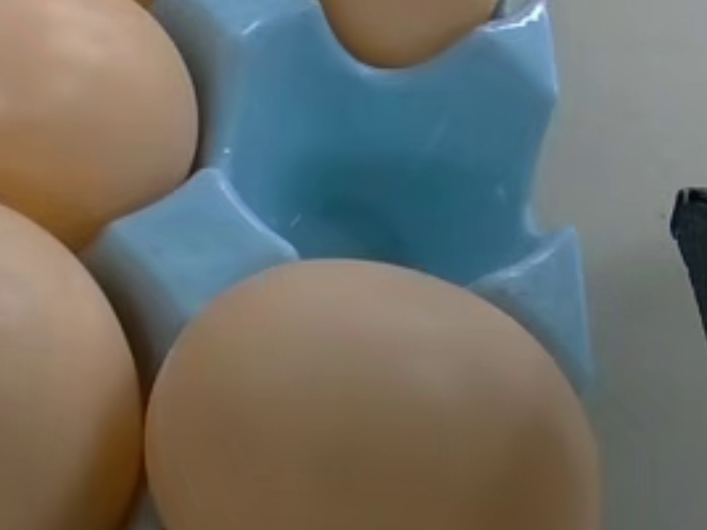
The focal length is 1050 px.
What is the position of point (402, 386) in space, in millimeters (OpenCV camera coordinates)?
(4, 11, 97)

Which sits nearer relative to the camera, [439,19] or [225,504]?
[225,504]

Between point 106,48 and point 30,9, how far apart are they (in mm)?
11

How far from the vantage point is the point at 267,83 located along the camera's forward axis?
0.151 m

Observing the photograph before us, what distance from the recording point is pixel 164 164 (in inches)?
5.23

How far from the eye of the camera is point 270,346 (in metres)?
0.102

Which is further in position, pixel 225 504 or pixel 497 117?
pixel 497 117

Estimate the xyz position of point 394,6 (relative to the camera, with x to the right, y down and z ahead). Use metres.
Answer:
(0.006, -0.040, 0.158)

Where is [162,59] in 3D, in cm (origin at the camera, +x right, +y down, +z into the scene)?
(-2.6, -2.7, 13.5)

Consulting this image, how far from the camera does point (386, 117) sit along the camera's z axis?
160 mm

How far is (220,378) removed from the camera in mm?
102

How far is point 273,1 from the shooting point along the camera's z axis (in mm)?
152

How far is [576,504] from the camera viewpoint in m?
0.102

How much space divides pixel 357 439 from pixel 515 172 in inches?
2.88

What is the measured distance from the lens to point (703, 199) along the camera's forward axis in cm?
10.2

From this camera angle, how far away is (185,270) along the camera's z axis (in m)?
0.120

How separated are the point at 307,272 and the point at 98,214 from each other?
33 millimetres

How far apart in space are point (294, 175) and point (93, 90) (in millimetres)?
42

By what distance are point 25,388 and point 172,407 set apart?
0.56 inches
